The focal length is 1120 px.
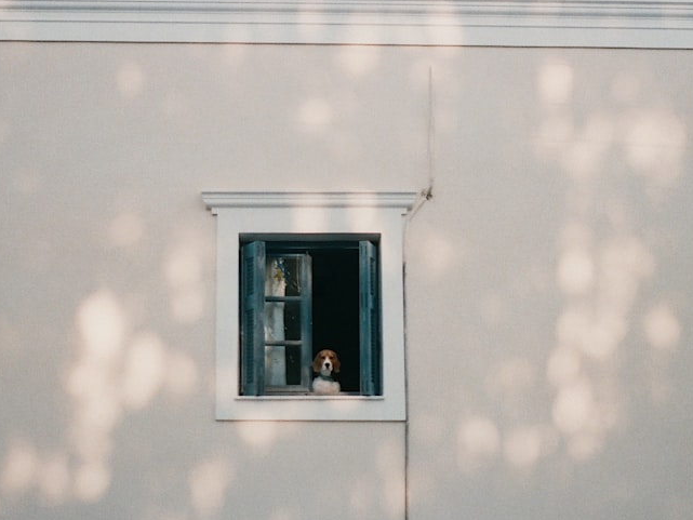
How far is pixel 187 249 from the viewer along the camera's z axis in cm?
713

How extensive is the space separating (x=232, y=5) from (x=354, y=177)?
1379mm

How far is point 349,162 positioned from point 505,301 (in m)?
1.34

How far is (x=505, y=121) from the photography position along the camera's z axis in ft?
24.2

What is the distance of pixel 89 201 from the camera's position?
7.17 m

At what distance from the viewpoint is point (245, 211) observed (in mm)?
7148

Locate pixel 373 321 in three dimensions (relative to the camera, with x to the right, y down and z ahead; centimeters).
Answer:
(17, 39, 711)

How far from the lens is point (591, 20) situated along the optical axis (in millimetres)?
7464

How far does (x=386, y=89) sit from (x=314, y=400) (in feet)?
6.85

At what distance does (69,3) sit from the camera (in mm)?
7324

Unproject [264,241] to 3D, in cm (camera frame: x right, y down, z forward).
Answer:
(-53, -12, 719)

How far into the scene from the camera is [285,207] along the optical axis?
282 inches

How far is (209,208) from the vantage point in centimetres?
716

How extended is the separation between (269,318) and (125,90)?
5.77 feet

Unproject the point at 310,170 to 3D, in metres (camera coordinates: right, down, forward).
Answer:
(-0.23, -0.58, 7.25)

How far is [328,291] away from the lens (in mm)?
7384

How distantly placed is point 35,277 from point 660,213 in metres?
4.05

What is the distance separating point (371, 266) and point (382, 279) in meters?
0.11
